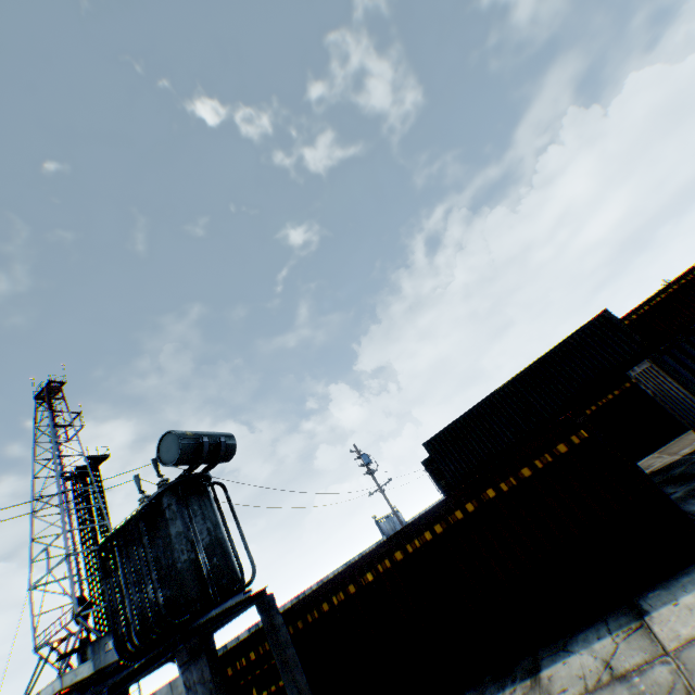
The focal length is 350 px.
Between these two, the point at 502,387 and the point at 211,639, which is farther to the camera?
the point at 502,387

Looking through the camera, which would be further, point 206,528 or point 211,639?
point 211,639

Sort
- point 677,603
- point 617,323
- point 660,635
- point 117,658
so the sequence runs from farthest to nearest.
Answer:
point 117,658, point 617,323, point 677,603, point 660,635

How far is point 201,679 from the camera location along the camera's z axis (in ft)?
19.7

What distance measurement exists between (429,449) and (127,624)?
53.4 ft

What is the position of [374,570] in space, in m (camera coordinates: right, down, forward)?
(0.65, 5.43, 8.46)

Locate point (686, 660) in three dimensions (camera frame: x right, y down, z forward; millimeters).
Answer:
(4257, 3930, 4359)

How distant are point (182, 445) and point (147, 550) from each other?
6.93ft

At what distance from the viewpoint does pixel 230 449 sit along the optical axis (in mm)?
9062

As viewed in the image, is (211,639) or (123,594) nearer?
(123,594)

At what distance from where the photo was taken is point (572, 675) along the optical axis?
540cm

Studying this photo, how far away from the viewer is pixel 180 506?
25.8 ft

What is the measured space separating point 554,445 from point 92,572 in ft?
141

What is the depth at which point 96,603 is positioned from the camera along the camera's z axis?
31.8 m

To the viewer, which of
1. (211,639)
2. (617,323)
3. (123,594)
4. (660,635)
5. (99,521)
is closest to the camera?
(660,635)

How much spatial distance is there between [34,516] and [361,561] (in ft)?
132

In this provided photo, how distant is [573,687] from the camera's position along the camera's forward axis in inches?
203

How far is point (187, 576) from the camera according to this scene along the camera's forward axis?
7234 millimetres

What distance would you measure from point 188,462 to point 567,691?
26.0ft

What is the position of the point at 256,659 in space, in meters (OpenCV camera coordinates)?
(-2.40, 8.28, 9.21)

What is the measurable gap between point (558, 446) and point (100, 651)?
3255 cm

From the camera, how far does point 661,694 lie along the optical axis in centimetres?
415

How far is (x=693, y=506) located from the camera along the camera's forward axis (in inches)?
313
